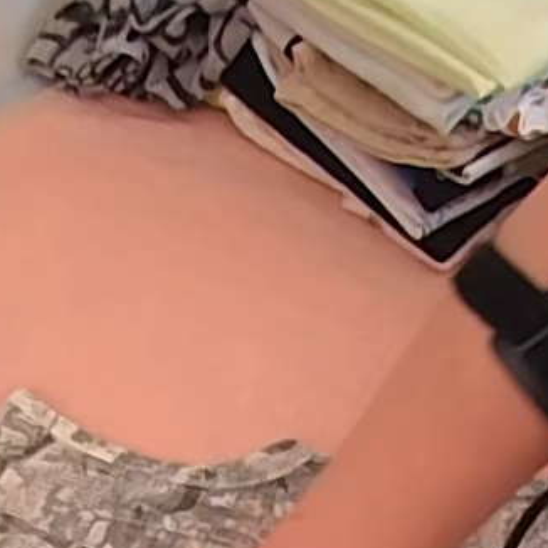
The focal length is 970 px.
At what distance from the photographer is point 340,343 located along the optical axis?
0.566 metres

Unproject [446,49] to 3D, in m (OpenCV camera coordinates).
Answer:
(0.084, -0.109, 0.481)

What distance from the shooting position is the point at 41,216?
0.588 meters

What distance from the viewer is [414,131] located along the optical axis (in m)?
0.532

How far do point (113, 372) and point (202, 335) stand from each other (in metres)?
0.058

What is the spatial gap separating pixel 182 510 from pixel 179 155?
249mm

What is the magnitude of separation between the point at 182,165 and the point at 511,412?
366 mm

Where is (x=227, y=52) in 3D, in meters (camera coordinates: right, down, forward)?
(-0.030, -0.142, 0.626)

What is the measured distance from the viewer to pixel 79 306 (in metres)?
0.566

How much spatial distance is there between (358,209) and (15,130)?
0.222 meters

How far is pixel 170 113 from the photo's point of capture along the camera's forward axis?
0.642 metres

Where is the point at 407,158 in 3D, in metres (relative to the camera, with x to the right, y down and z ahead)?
(0.073, -0.063, 0.541)

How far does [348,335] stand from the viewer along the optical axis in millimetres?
570

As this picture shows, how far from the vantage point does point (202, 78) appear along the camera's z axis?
617 millimetres

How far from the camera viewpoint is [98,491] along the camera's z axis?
481 mm

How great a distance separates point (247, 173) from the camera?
0.628m

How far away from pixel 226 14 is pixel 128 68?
0.070 m

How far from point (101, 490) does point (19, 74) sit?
0.295 metres
